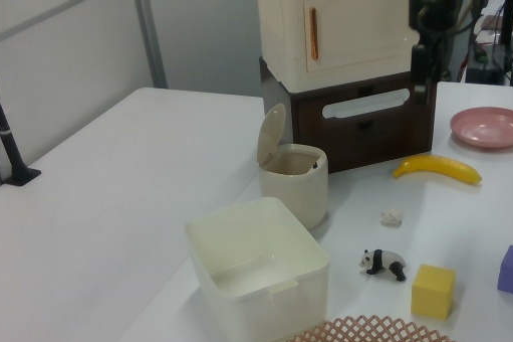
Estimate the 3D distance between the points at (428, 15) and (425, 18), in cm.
0.6
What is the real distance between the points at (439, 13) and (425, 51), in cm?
6.1
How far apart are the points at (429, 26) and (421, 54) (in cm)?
4.6
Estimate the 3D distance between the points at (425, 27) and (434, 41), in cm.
3.5
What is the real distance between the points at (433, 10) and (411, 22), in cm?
4.4
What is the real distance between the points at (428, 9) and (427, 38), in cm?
4.4
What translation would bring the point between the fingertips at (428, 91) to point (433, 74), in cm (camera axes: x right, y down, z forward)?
1.4, -3.4, 2.4
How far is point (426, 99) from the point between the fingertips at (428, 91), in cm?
5.1
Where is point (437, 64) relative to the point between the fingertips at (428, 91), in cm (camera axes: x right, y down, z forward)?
1.8, -4.8, 1.0
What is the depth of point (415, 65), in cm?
97.1
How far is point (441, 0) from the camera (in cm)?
95.9
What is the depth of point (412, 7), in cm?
96.3
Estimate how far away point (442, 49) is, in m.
1.035
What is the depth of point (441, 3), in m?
0.939
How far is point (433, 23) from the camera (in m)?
0.956
